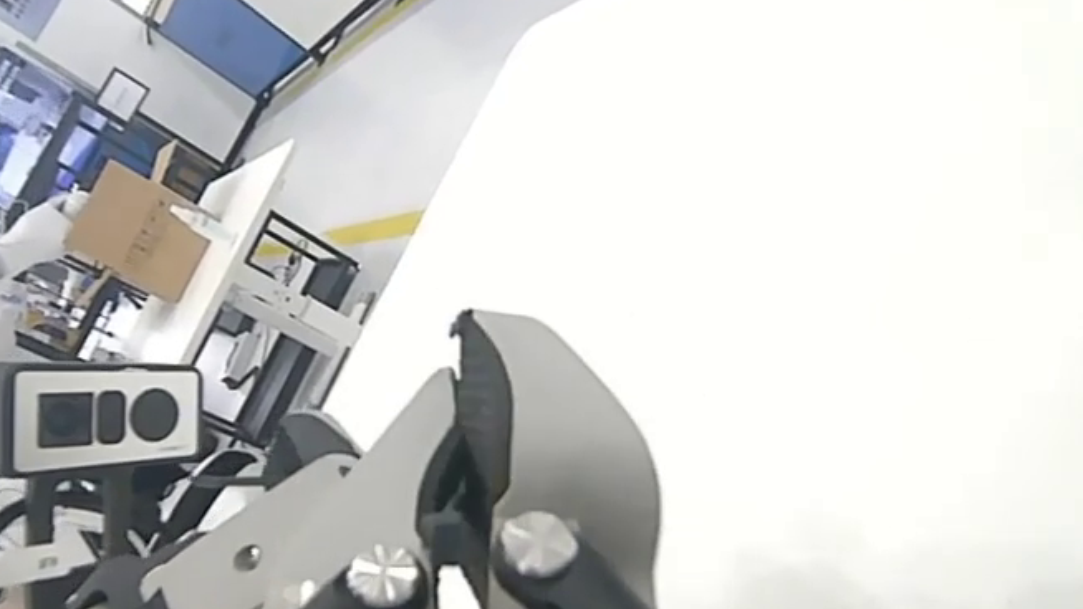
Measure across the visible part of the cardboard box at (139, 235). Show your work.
Actual span ≈ 22.4 cm
Edges: (118, 277), (165, 187)
Apparent span = √((165 - 118)² + (277 - 187)²) = 102 px
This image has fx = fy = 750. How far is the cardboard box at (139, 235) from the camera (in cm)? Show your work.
Depth = focal length · actual span / apparent span = 750 · 22.4 / 102 = 164.7 cm
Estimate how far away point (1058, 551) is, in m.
0.208
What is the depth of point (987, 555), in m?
0.221
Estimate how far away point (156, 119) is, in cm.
458.1
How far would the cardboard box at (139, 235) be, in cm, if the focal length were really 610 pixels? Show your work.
Depth = focal length · actual span / apparent span = 610 · 22.4 / 102 = 134.0 cm
